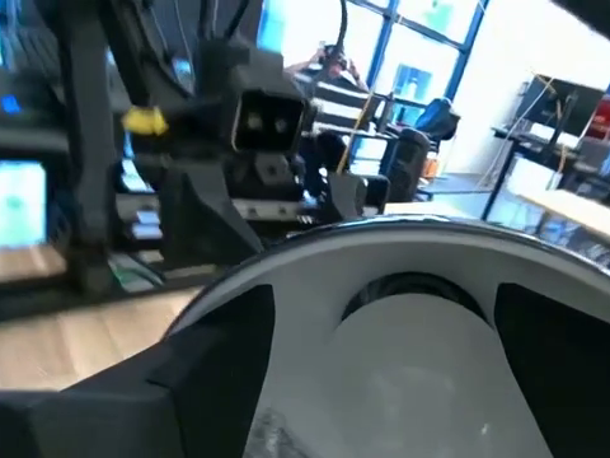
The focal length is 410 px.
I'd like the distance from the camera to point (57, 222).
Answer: 56 centimeters or so.
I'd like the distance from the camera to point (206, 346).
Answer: 7 centimeters or so.
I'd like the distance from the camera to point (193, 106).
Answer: 33 centimeters or so.
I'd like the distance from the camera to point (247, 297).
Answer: 10 centimeters or so.
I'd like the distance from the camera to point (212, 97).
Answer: 31 centimeters or so.
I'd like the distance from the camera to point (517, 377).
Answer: 9 centimeters or so.
